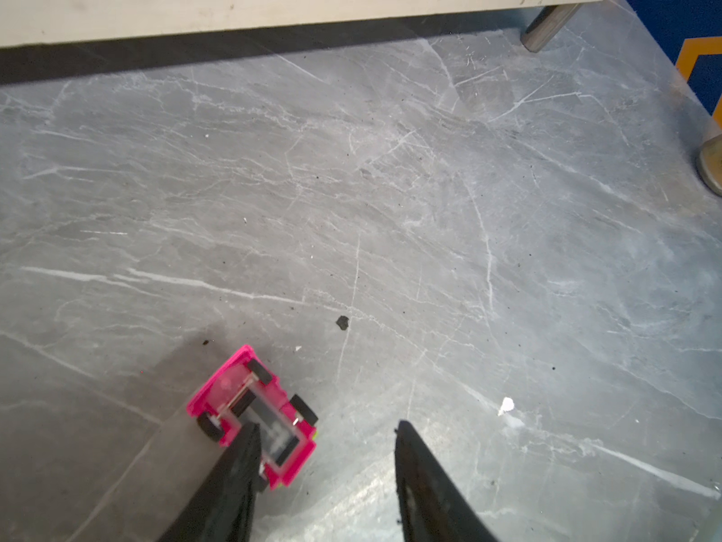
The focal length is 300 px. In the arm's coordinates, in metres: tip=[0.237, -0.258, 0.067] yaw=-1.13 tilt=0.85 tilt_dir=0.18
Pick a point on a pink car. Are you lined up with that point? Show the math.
Pink car: pixel (243, 404)
Going straight down, the gripper lands at: (307, 430)
Gap right in the image ~ -0.024 m
Gap up in the image ~ 0.009 m
Image right, in the arm's axes = (cos(yaw), sin(yaw)) = (cos(-1.13), sin(-1.13)) = (0.427, -0.904)
Image up, in the arm's axes = (-sin(yaw), cos(yaw)) = (0.904, 0.427)
Move = gap right * image right + gap up * image up = -0.024 * (0.427, -0.904) + 0.009 * (0.904, 0.427) = (-0.002, 0.026) m
Target = tip + move = (0.237, -0.258) + (-0.002, 0.026) = (0.235, -0.232) m
Length of the move = sqrt((-0.002)**2 + 0.026**2) = 0.026 m
Lined up (within 0.02 m)? 0.026 >= 0.02, so no
